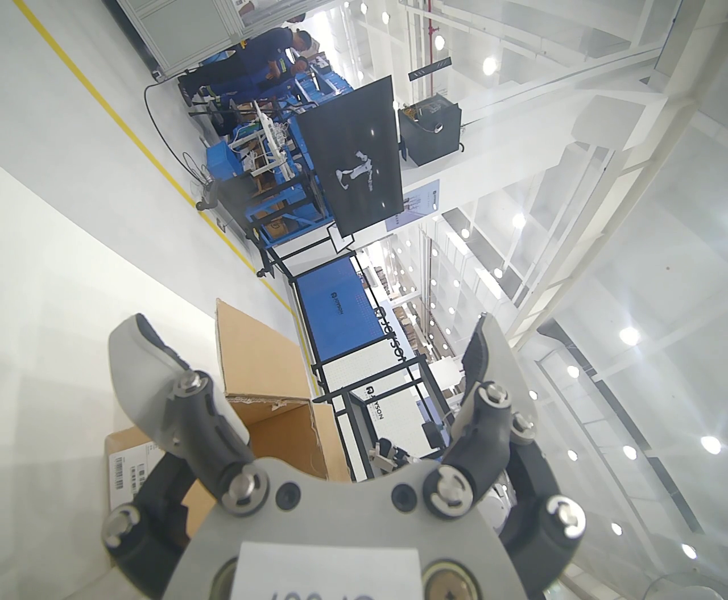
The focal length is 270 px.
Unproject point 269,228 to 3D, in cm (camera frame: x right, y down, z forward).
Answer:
(-99.5, -96.5, 342.8)

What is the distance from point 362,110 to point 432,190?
1865 millimetres

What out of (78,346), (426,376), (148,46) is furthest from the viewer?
(148,46)

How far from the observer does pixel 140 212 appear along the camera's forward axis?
149.9 centimetres

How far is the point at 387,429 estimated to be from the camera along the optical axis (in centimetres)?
309.7

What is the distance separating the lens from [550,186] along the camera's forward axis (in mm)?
6062

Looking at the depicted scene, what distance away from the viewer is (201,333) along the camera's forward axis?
563mm

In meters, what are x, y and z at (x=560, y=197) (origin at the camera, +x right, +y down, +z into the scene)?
(4.889, -2.475, 6.014)

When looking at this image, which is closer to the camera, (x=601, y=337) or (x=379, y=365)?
(x=379, y=365)

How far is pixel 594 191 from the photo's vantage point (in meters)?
4.83

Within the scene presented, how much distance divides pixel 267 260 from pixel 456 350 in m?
7.21

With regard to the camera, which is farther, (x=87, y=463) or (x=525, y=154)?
(x=525, y=154)

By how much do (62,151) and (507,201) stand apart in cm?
817.6

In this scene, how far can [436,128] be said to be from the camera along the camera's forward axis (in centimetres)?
326.0

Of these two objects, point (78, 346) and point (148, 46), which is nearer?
point (78, 346)

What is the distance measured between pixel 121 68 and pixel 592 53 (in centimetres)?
753.8

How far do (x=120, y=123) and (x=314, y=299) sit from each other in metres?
2.76

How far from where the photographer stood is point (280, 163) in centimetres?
264.6

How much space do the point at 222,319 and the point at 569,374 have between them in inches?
430.89

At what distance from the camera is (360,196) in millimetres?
2869

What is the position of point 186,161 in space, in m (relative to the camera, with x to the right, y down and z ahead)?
(-1.449, -1.295, 2.375)

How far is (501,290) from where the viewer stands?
8.20 m

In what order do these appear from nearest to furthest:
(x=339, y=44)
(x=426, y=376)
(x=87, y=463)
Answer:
(x=87, y=463)
(x=426, y=376)
(x=339, y=44)
